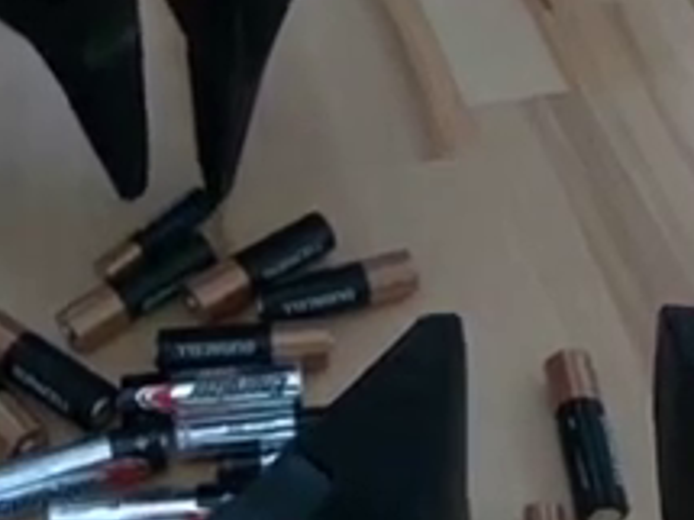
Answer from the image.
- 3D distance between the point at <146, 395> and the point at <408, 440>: 23 centimetres
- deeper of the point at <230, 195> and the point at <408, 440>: the point at <230, 195>
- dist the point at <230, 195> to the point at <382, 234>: 5 centimetres
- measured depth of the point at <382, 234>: 34 centimetres
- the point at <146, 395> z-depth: 29 centimetres
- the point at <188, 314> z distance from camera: 32 centimetres
